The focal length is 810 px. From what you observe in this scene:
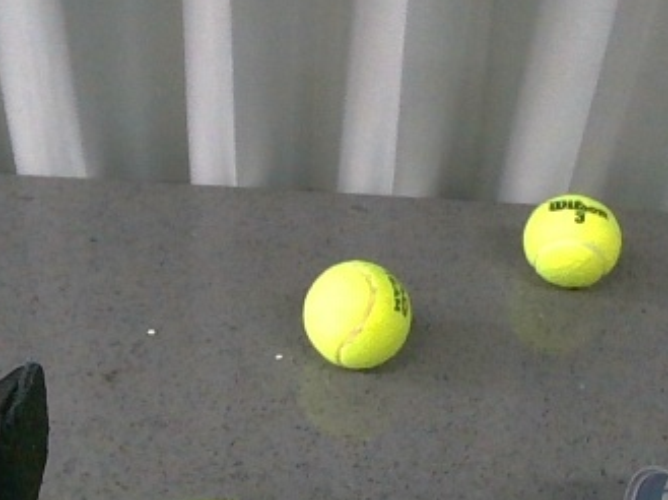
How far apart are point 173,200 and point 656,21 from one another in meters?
0.41

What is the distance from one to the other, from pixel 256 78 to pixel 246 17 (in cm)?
5.2

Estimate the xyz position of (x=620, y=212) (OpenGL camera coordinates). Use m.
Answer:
(0.253, 0.034, -0.728)

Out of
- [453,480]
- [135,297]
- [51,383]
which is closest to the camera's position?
[453,480]

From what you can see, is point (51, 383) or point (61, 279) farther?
point (61, 279)

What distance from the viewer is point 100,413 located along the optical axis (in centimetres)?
46.0

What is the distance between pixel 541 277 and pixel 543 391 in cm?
13.6

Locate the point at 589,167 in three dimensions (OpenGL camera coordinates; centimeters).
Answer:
(21.9, 7.1, -70.4)

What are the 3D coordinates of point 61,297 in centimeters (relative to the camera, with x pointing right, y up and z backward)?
(-18.7, -3.3, -54.9)

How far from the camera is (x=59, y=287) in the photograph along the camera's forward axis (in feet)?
1.84

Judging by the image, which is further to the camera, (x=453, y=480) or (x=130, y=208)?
(x=130, y=208)

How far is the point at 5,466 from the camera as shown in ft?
0.28

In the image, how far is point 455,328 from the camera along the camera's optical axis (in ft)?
1.83

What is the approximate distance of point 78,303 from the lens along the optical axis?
0.55 m

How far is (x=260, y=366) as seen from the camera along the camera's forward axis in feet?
1.66

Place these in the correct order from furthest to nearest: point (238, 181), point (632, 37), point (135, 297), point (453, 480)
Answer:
point (238, 181) → point (632, 37) → point (135, 297) → point (453, 480)

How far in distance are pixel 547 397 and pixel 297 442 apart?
160 millimetres

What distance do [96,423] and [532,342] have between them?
28.6cm

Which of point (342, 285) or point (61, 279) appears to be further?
point (61, 279)

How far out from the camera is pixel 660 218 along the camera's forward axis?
0.72 meters

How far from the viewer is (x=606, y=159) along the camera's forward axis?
2.323ft

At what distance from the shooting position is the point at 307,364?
1.679ft

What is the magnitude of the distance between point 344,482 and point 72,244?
297mm
